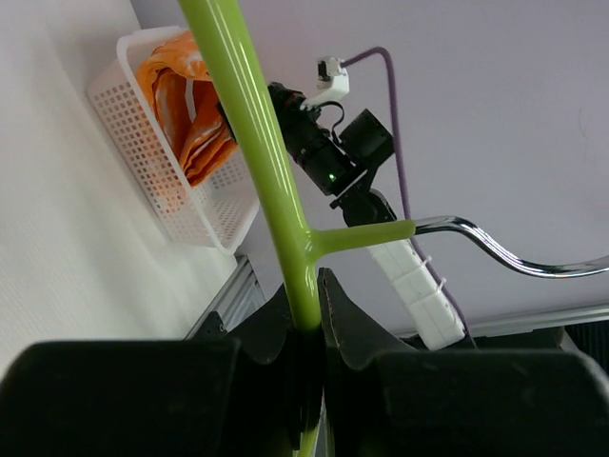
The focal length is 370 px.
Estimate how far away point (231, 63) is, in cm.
6.3
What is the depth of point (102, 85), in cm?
50.2
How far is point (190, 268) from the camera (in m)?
0.680
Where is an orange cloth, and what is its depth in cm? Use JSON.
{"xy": [202, 143], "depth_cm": 54.7}
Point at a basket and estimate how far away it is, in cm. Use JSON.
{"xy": [197, 223], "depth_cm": 58.3}
